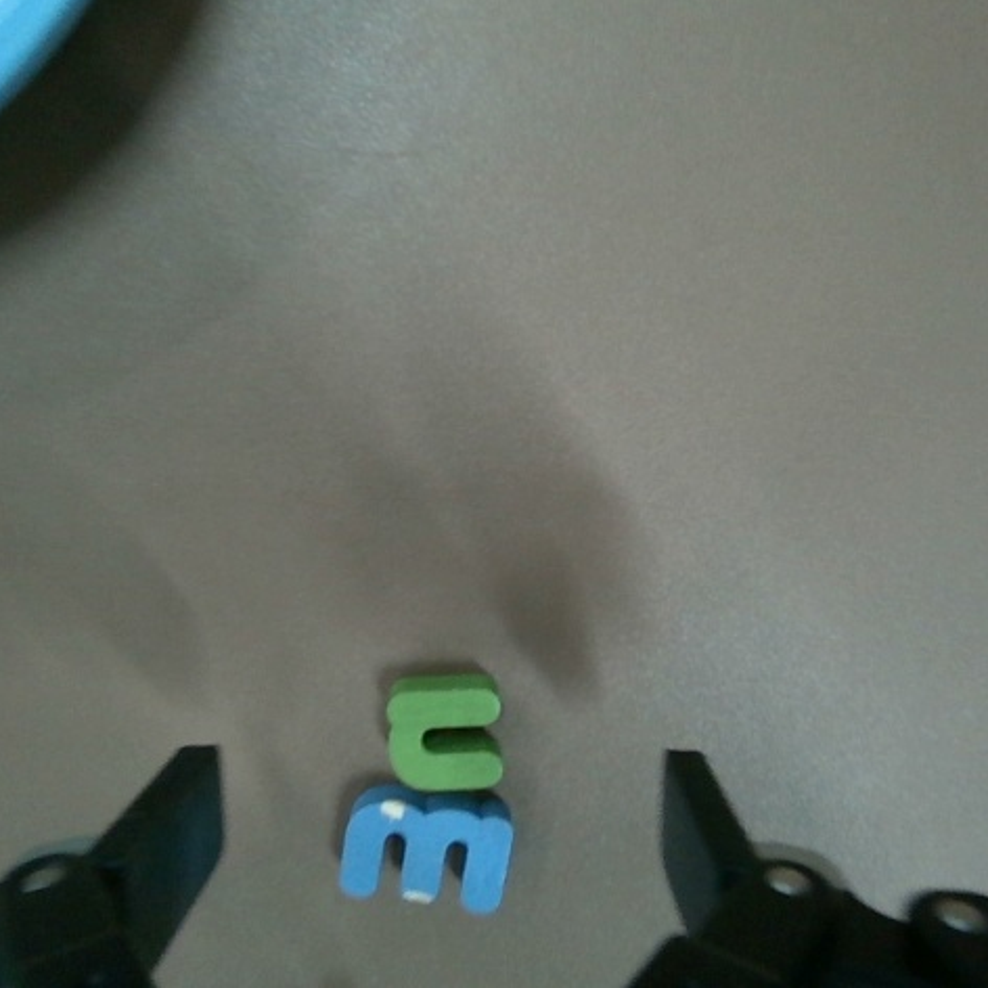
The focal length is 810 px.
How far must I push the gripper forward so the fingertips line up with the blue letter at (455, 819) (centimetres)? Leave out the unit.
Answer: 1.4
